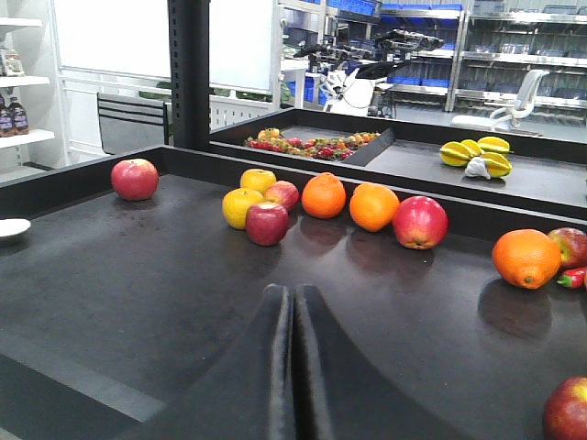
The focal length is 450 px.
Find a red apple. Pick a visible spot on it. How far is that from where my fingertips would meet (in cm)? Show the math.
Where the fingertips would meet: at (291, 320), depth: about 12.0 cm
Red apple: at (420, 220), depth: about 80.3 cm
Forward = object depth - fingertip depth = 80.3 - 12.0 = 68.3 cm
Right of the fingertips: about 23.0 cm
Down from the fingertips: about -0.6 cm
Straight-line distance = sqrt(forward^2 + right^2 + down^2) = sqrt(68.3^2 + 23.0^2 + (-0.6)^2) = 72.1 cm
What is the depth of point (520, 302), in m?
0.686
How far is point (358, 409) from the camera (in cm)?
6.6
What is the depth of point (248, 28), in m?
1.753
